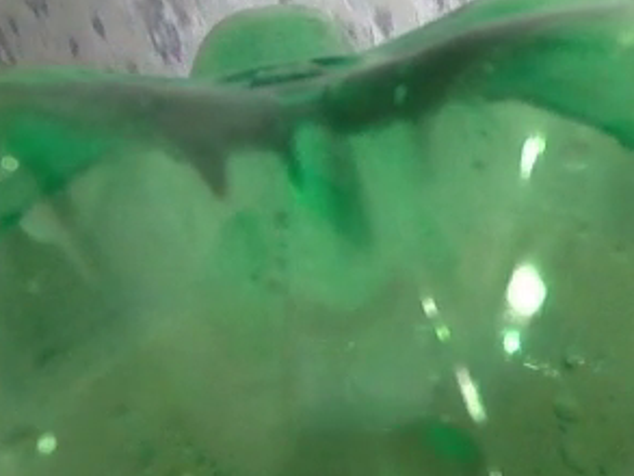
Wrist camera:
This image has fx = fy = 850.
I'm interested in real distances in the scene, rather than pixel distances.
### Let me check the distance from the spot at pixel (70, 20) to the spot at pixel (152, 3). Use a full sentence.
The spot at pixel (70, 20) and the spot at pixel (152, 3) are 8.1 centimetres apart.

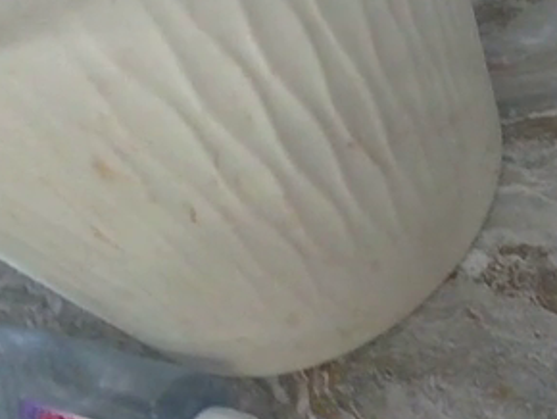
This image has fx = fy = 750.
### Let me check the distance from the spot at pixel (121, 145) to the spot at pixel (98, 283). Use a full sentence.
The spot at pixel (121, 145) and the spot at pixel (98, 283) are 7.7 centimetres apart.

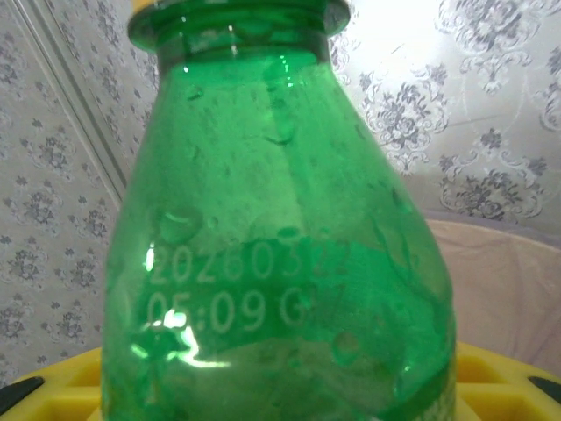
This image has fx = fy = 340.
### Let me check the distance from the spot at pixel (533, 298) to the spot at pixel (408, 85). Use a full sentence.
The spot at pixel (533, 298) and the spot at pixel (408, 85) are 15.9 centimetres apart.

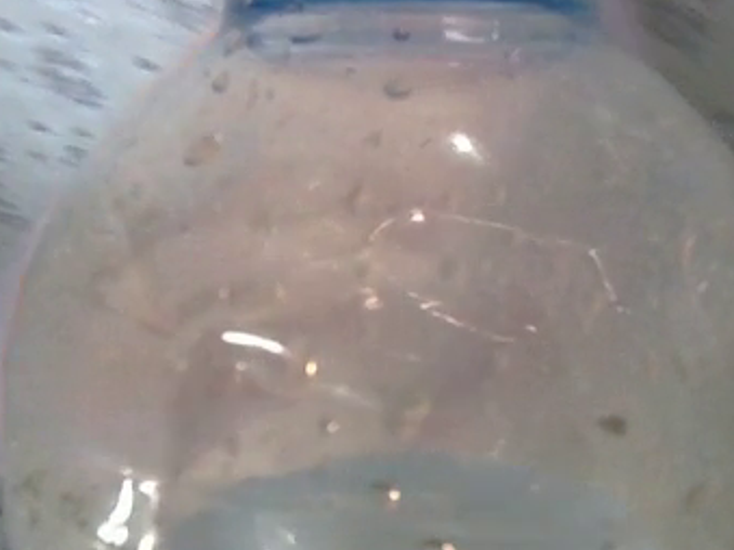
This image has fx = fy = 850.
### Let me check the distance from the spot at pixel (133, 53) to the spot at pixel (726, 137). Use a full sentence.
The spot at pixel (133, 53) and the spot at pixel (726, 137) are 35.7 centimetres apart.

